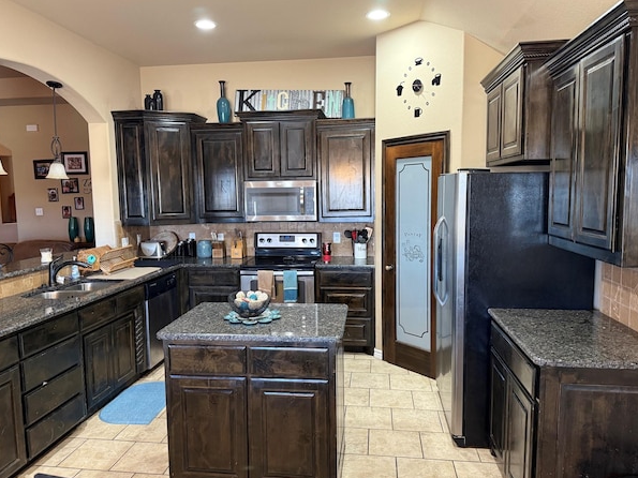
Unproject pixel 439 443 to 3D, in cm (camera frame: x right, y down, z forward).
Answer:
(80, 136, 294)

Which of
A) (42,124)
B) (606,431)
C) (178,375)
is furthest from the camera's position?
(42,124)

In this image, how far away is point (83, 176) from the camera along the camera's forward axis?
667 cm

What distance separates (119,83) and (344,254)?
3086mm

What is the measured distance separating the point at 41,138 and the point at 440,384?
6713 millimetres

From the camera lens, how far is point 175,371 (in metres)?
2.31

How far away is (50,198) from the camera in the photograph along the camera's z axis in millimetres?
6757

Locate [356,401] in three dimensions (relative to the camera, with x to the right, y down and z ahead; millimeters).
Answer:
(300, 1302, 3524)

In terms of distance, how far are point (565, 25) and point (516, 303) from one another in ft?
5.55

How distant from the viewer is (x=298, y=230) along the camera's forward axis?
16.7 ft

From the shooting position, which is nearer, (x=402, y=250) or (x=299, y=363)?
(x=299, y=363)

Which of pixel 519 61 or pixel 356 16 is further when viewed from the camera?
pixel 356 16

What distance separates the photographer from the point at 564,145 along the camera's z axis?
2.36m

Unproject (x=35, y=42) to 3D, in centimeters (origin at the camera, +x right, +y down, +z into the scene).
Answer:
(-227, -158, 349)

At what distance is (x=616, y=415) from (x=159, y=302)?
3620 mm

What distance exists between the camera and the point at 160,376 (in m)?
4.03

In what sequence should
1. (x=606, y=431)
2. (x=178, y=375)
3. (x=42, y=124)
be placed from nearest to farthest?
(x=606, y=431) → (x=178, y=375) → (x=42, y=124)

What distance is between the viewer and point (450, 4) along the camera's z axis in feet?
10.5

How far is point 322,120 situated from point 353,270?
159 cm

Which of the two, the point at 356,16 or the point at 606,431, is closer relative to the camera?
the point at 606,431

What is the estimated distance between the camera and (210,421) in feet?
7.54

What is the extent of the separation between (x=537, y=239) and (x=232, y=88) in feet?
12.3

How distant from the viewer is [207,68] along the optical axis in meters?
5.05
